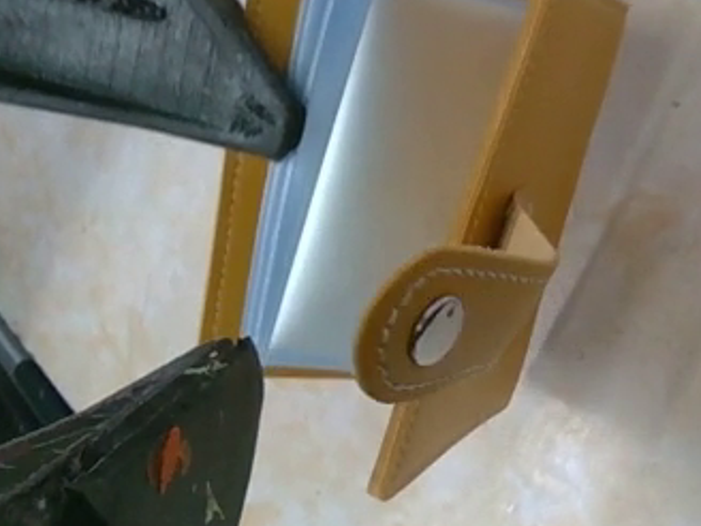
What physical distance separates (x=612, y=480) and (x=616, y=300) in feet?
0.150

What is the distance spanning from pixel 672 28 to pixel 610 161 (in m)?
0.039

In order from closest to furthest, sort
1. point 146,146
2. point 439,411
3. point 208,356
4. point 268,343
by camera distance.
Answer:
point 208,356
point 439,411
point 268,343
point 146,146

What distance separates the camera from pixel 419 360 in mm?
157

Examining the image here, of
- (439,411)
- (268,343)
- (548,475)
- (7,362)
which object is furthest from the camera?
(7,362)

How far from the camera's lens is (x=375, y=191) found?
197 millimetres

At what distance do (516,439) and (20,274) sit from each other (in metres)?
0.288

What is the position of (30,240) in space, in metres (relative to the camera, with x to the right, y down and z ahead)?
(-0.143, -0.011, 0.459)

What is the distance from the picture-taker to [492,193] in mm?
170

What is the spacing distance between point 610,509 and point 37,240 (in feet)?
1.032

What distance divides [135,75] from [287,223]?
0.138 feet

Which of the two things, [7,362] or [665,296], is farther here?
[7,362]

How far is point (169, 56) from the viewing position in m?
0.193

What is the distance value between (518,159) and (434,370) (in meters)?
0.043

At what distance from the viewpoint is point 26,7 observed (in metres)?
0.193

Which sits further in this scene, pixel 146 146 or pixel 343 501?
pixel 146 146

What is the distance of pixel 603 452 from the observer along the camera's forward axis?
0.757 feet

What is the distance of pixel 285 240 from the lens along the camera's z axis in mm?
203

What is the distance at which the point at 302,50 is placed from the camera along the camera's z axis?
0.195 meters

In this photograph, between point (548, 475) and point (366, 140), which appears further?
point (548, 475)

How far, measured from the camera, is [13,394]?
0.435 meters

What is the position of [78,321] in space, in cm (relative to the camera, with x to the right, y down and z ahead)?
(-11.2, 2.4, 41.9)

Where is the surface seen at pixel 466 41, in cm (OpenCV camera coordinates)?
(2.4, -4.5, 18.8)
